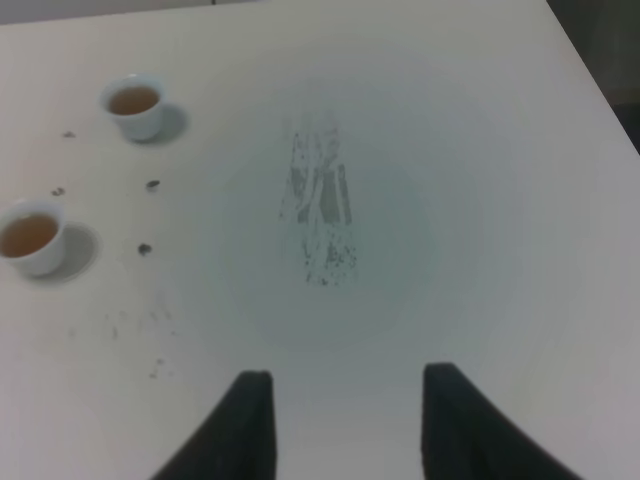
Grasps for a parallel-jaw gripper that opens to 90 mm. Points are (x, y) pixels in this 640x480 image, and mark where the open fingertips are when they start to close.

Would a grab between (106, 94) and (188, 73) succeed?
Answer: No

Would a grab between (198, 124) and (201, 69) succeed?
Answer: No

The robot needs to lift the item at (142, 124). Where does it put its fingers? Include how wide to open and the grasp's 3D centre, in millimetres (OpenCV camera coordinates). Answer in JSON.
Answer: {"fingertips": [[95, 133], [183, 110]], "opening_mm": 76, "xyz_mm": [-154, -106, 526]}

